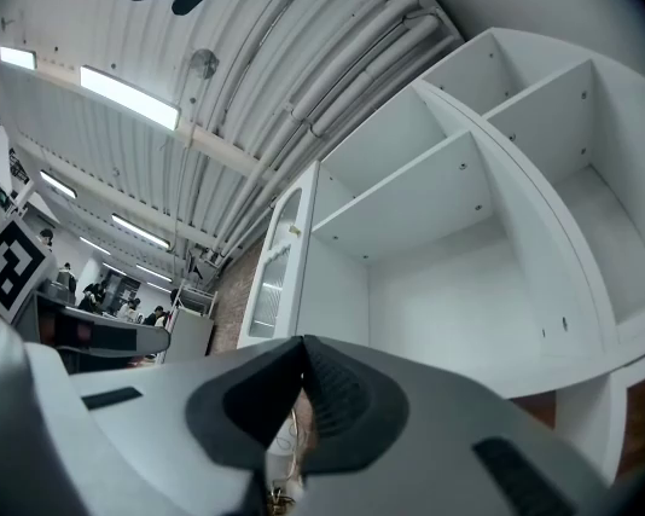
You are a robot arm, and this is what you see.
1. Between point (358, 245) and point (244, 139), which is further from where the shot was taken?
Point (244, 139), I'd say.
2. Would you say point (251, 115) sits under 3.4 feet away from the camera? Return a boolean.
False
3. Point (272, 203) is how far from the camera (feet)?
Maybe 6 feet.
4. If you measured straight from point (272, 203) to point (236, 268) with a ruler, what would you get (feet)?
5 feet
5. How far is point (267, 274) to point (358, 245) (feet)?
Close to 1 foot.
